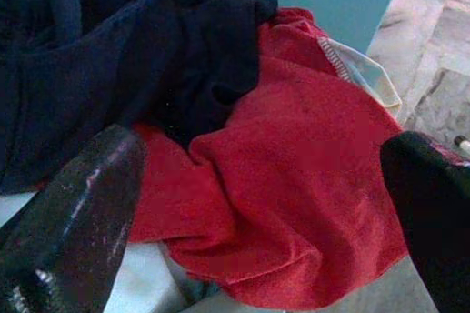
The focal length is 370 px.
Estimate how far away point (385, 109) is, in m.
0.178
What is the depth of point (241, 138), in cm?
18.0
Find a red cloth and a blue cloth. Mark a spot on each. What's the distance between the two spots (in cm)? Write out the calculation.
Red cloth: pixel (275, 208), depth ≈ 15.7 cm
Blue cloth: pixel (75, 39), depth ≈ 17.7 cm
Difference across the image ≈ 12.2 cm
Depth difference = 17.7 − 15.7 = 2.0 cm
Straight-line distance = √(difference across the image² + depth difference²) = √(12.2² + 2.0²) = 12.4 cm
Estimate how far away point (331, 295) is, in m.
0.157
